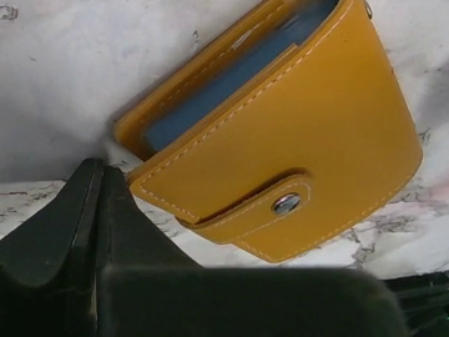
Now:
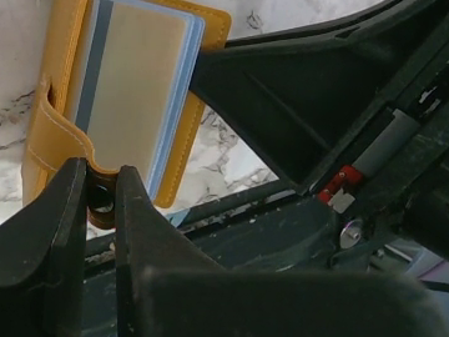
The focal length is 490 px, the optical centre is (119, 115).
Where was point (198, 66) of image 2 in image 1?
moved
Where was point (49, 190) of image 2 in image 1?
on the gripper
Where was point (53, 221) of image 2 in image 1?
on the gripper
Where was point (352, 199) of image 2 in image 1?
moved
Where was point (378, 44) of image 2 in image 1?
moved
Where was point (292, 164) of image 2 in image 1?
moved
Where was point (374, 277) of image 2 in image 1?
on the gripper
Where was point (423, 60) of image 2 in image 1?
moved
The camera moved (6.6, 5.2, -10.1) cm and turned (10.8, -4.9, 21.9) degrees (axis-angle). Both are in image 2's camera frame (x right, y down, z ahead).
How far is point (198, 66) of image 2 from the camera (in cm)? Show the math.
In image 1: it moved, so can't triangulate
Depth by eye ≈ 21.9 cm
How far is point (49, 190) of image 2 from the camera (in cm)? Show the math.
In image 1: it moves with the camera, so can't triangulate
Depth by eye ≈ 11.6 cm
